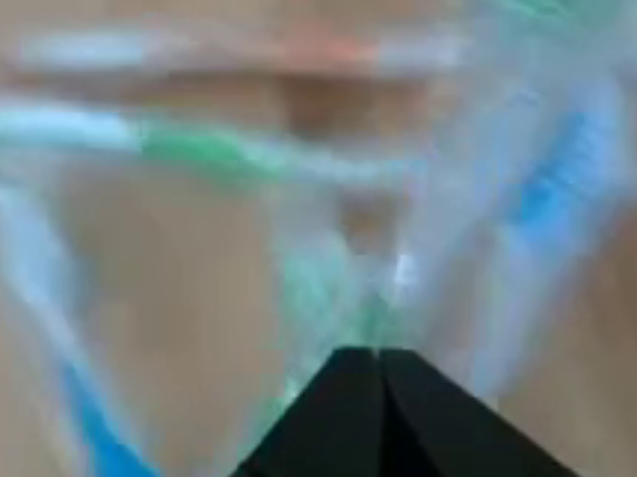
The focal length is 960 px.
what depth is point (x=45, y=475) at
(Unit: inches)
I'd say 7.9 in.
Point (x=105, y=69) closer than 4 in to the lens? Yes or no?
No
Please report the distance between the lens and point (x=78, y=368). (Unit: inches)
8.1 in from the camera.
For this photo, is point (x=351, y=241) or point (x=262, y=4) closer to the camera?
The nearer one is point (x=351, y=241).
What's the as-the-crow-flies distance from point (x=383, y=179) to point (x=45, y=475)? (Unit: inches)
Best guess: 3.7 in.
Camera-to-point (x=383, y=179) range? (Unit: inches)
7.6 in, roughly.
